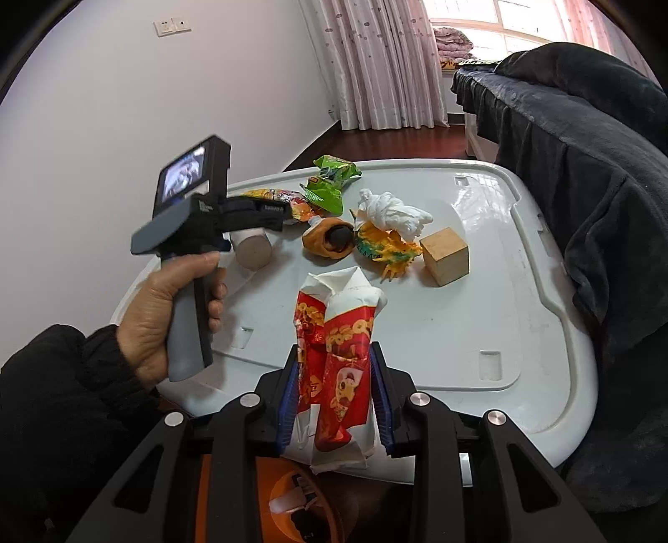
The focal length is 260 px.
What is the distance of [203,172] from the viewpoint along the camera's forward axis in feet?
0.605

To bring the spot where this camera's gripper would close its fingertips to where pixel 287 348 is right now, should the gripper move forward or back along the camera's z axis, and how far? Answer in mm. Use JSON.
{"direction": "forward", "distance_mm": 96}

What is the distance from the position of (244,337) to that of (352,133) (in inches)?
78.06

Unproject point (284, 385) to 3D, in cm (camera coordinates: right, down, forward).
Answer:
(-1.9, 3.4, 8.7)

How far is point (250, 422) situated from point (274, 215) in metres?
0.217

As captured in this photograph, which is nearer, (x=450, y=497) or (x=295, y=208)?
(x=450, y=497)

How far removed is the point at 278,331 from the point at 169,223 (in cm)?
14.0

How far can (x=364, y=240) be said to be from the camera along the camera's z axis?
10.12 inches

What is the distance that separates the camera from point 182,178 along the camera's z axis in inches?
7.63

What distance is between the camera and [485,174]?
1.099ft

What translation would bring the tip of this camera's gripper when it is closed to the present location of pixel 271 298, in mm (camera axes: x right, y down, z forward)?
(-72, -28, 143)

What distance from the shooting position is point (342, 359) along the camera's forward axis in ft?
0.295

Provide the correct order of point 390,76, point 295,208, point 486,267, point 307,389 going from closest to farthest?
point 307,389 → point 486,267 → point 295,208 → point 390,76

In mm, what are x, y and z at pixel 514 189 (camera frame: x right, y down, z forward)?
(261, -149, 289)

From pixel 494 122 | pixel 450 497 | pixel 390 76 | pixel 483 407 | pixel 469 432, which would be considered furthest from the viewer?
pixel 390 76

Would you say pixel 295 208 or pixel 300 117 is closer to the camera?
pixel 295 208

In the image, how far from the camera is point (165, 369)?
14.9 centimetres

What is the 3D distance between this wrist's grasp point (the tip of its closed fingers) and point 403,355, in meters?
0.084

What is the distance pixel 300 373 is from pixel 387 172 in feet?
1.282

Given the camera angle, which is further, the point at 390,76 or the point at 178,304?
the point at 390,76

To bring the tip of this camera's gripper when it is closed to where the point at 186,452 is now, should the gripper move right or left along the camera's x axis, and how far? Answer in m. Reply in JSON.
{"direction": "left", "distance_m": 0.046}

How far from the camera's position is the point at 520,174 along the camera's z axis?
1.010ft

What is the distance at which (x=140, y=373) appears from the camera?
0.437 ft

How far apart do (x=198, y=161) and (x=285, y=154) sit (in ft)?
4.006

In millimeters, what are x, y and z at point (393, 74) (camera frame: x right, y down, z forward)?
(396, -1499, 1274)

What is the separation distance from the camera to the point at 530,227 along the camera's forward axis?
23.6cm

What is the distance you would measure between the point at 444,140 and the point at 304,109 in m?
0.910
